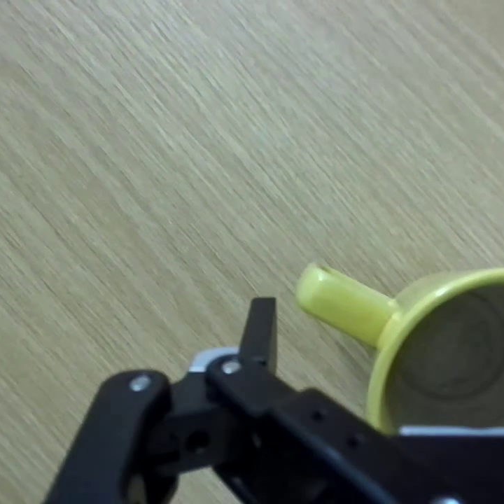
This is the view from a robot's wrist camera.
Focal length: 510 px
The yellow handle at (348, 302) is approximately 1.8 cm in width.
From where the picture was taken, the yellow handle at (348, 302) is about 17.5 cm away.
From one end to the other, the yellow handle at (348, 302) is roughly 3.3 cm.
